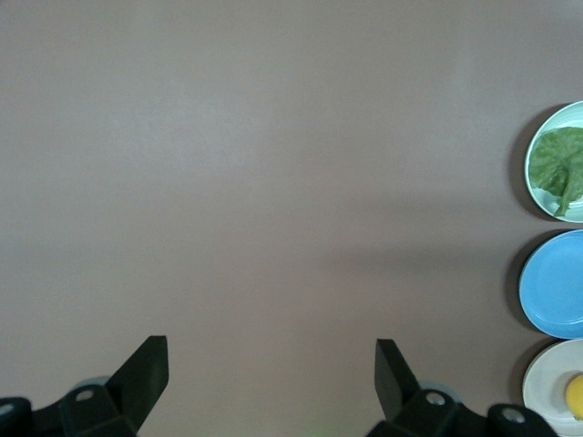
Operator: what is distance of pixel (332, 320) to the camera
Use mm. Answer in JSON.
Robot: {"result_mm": 655}
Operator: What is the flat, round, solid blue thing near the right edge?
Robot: A blue plate
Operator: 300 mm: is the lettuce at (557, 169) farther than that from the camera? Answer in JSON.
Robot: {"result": true}
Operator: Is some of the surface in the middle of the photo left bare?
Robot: Yes, the middle of the surface is empty.
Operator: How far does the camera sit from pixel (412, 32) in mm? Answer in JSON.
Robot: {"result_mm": 564}
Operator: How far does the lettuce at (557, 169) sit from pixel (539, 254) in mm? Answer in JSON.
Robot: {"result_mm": 146}
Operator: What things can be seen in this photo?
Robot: There is a pale bowl or plate holding a green leaf, a blue plate, a white dish with a yellow object, and two black gripper fingers over a plain greyish surface.
